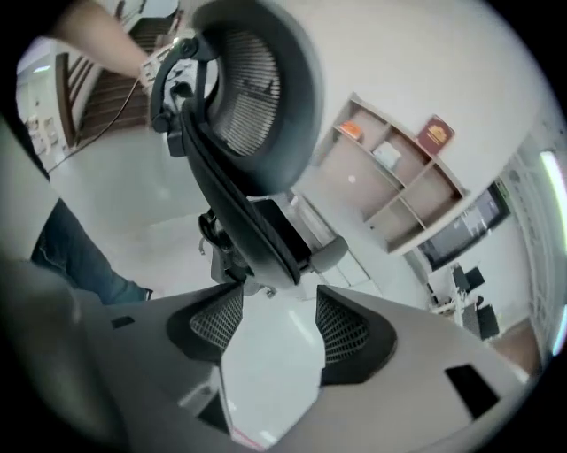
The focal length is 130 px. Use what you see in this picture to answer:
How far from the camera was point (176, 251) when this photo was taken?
818 millimetres

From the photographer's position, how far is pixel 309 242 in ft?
3.42

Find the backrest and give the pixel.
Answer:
(257, 88)

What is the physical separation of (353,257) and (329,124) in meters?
0.97

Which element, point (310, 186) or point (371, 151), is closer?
point (371, 151)

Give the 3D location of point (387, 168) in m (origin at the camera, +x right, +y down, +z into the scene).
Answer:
(0.608, -0.310, 0.616)

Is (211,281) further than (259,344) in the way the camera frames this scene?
Yes

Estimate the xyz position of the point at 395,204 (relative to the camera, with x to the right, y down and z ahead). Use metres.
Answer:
(0.724, -0.113, 0.694)

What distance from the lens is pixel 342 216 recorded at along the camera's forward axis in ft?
2.72

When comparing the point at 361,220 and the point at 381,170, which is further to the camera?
the point at 361,220

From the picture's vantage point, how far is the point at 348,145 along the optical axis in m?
0.82

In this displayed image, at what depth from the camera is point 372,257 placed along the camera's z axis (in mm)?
704

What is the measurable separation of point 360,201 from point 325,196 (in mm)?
261

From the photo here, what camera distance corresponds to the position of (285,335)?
0.72 metres

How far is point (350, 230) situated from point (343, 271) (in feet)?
0.83

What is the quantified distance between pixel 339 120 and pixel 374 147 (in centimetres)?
30.6

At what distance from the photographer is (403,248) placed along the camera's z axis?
68.9cm

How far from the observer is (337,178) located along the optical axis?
0.96 m
